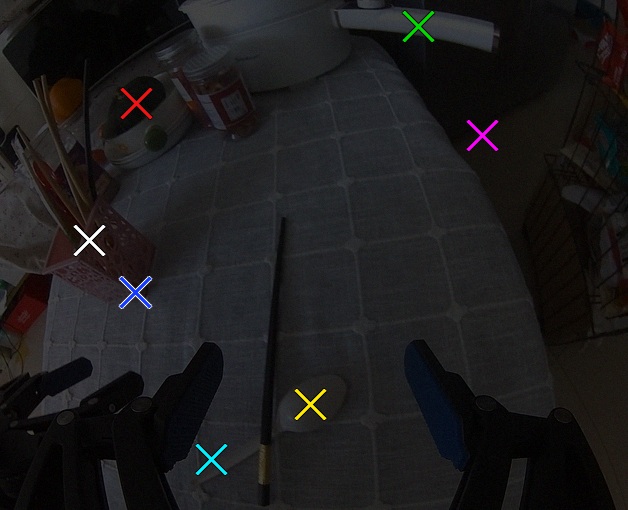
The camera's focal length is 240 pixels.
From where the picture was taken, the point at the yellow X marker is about 194 mm away.
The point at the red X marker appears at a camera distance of 300 mm.
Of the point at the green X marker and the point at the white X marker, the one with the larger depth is the point at the green X marker.
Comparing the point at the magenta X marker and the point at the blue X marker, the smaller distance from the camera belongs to the point at the blue X marker.
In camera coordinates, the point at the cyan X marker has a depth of 187 mm.
